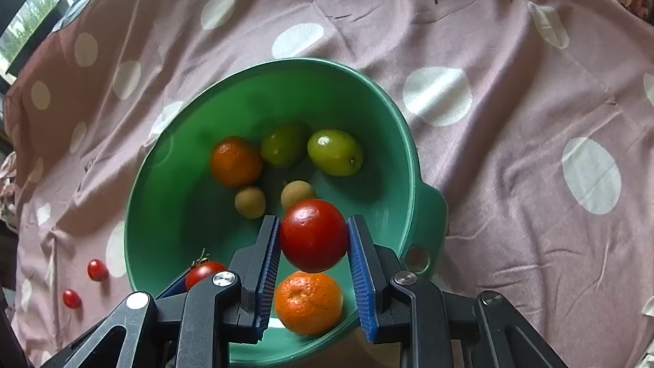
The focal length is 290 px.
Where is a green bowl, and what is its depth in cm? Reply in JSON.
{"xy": [179, 211], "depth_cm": 23.4}
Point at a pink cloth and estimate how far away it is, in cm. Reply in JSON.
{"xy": [544, 106], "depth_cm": 20.3}
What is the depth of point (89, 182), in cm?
33.3
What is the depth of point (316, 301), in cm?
15.4
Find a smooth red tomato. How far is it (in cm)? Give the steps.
Location: (314, 230)
Edge pixels: (288, 210), (338, 260)
Span in pixels = √((338 - 288)² + (260 - 210)²) = 71 px
Actual span ≈ 2.8 cm
Distance from the camera = focal length × actual span / span in pixels = 290 × 2.8 / 71 = 11.4 cm
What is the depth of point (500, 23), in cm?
27.0
